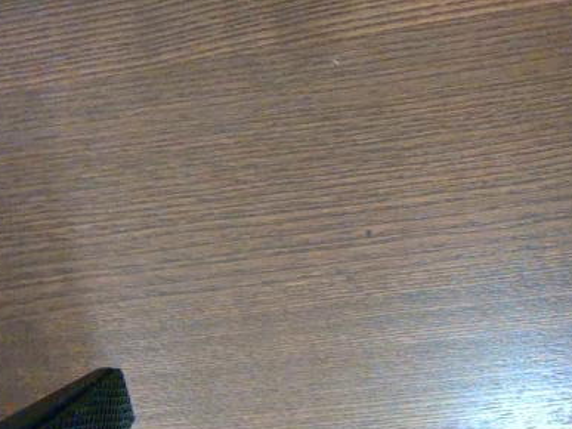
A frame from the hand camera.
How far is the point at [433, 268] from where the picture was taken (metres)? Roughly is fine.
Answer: The depth is 0.21 metres.
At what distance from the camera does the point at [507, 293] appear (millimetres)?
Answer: It's 206 millimetres away.
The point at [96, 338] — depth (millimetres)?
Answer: The camera is 245 millimetres from the point at [96, 338].
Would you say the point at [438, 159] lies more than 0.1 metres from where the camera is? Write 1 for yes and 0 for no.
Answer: 1
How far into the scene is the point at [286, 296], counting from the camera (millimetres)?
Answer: Depth: 226 millimetres.
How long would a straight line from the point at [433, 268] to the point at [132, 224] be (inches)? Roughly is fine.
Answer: Looks like 6 inches.
